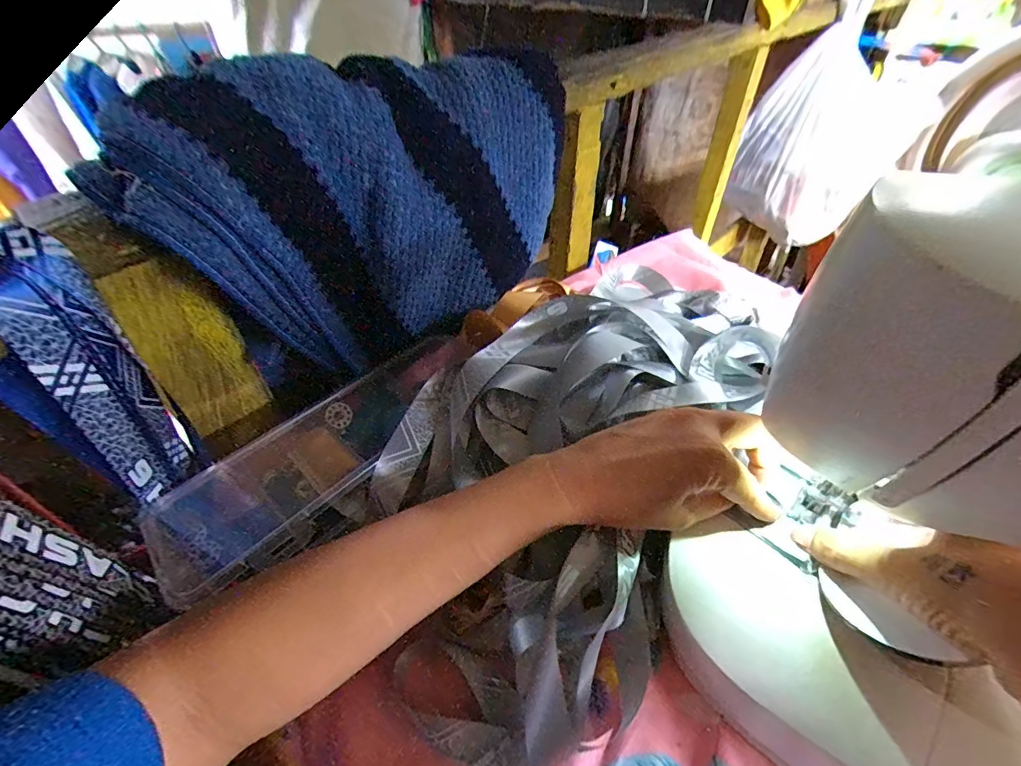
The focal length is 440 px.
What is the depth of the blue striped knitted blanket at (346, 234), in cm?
34.3
